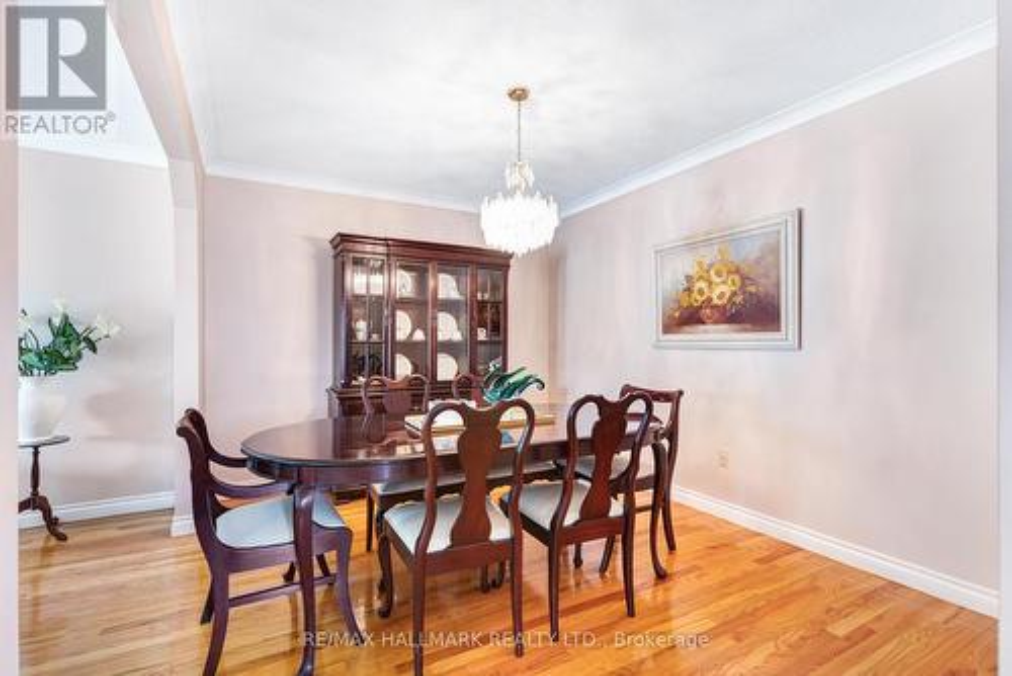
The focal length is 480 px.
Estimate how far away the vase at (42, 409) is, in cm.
256.8
